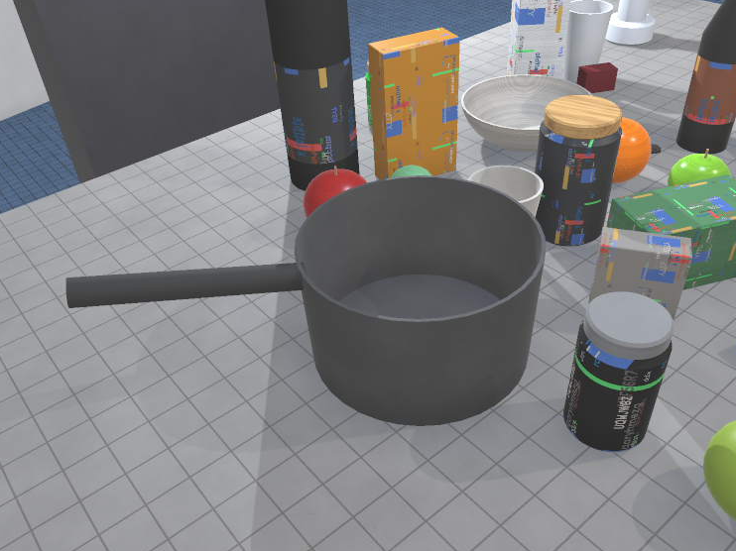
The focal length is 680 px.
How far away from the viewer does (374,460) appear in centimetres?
51.9

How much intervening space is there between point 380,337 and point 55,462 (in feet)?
0.918

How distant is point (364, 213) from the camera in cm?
63.3

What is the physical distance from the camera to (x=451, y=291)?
0.665 metres

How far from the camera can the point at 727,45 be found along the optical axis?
772 millimetres

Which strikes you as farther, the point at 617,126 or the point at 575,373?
the point at 617,126

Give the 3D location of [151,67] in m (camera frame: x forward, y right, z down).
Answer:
(1.662, -0.530, -0.508)

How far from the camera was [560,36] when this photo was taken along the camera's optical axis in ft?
3.114

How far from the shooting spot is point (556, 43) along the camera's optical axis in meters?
0.955

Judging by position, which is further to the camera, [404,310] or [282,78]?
[282,78]

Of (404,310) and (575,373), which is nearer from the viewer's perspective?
(575,373)

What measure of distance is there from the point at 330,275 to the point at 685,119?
1.702 ft

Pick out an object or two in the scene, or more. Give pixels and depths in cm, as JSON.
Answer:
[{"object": "box", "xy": [701, 218], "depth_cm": 61.7}, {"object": "jar", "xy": [617, 370], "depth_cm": 45.6}, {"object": "pot", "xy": [394, 274], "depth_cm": 68.6}]

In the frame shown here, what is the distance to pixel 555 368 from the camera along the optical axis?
0.584 metres

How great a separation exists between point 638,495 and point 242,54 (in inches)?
63.17

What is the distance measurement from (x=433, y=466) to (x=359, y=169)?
459 mm

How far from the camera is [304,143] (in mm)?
794

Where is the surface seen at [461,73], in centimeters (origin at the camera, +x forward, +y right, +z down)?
(109.8, 15.1, -32.5)
